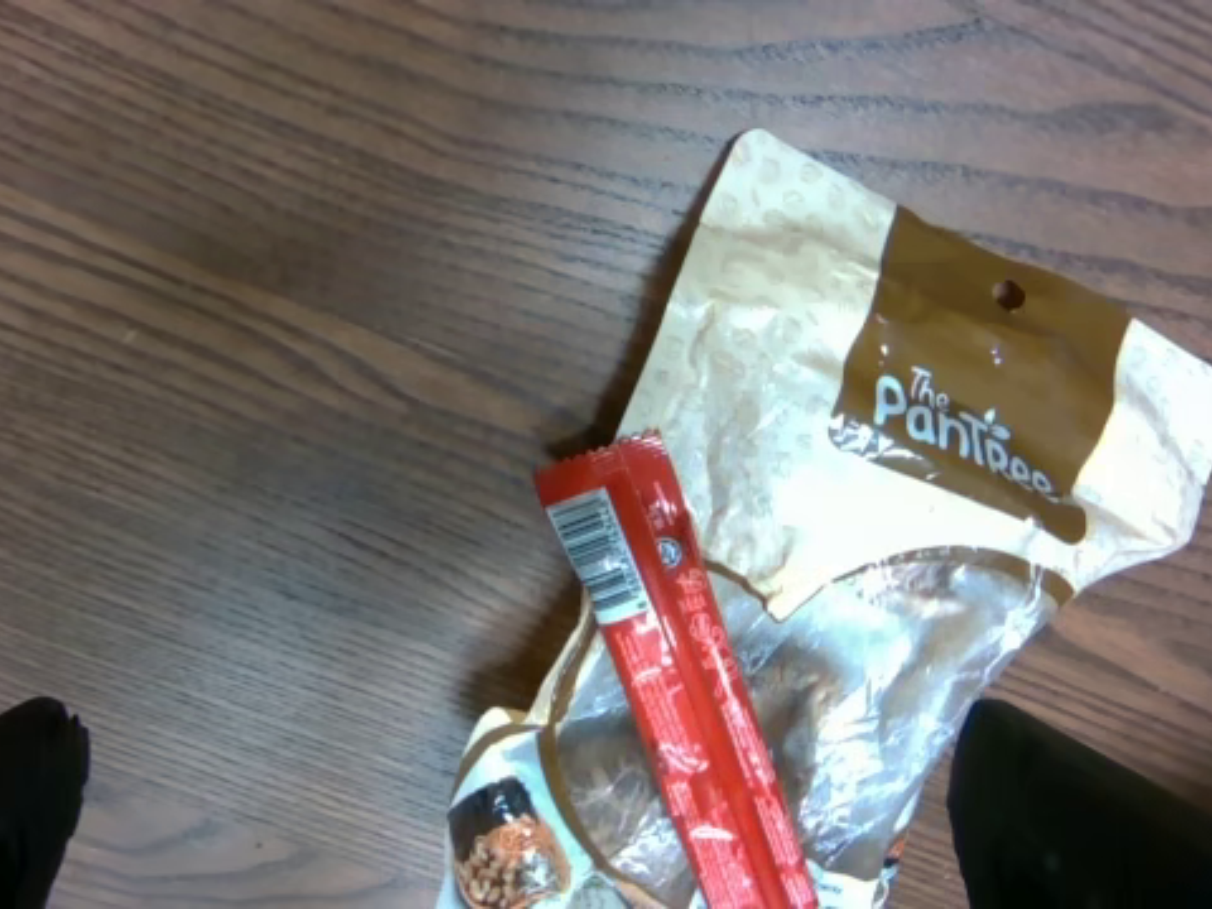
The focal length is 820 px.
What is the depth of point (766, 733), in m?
0.211
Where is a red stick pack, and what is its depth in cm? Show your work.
Pixel: (609, 493)
Opposite edges: (632, 708), (737, 665)
Size in pixels = √((737 - 632)² + (708 - 665)²) = 113 px
Physical size ≈ 2.8 cm
Distance from the camera = focal length × physical size / size in pixels = 820 × 2.8 / 113 = 20.3 cm
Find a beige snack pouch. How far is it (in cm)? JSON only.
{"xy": [945, 433], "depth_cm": 19.3}
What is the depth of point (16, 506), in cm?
22.4
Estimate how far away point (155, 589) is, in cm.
23.1
